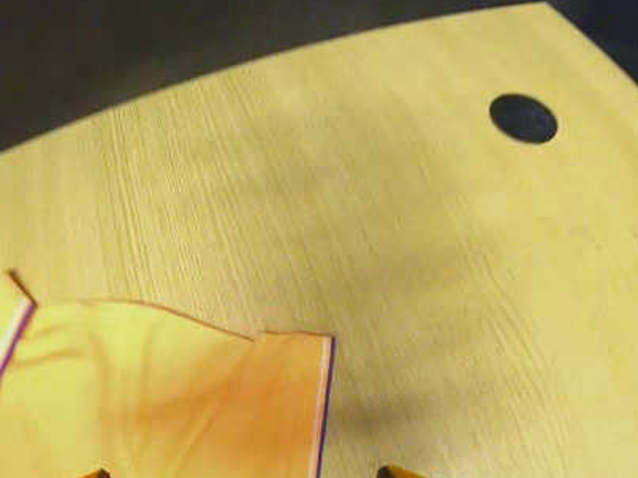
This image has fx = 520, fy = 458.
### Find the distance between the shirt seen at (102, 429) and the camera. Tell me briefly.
I'd say 26.3 centimeters.

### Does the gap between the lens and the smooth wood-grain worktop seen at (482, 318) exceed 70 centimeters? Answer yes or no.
no

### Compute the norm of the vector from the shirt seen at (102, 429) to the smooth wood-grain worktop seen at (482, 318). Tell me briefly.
About 23.8 centimeters.

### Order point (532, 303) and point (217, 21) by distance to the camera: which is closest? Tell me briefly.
Looks like point (532, 303).

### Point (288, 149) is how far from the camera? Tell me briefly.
Approximately 36.2 centimeters.

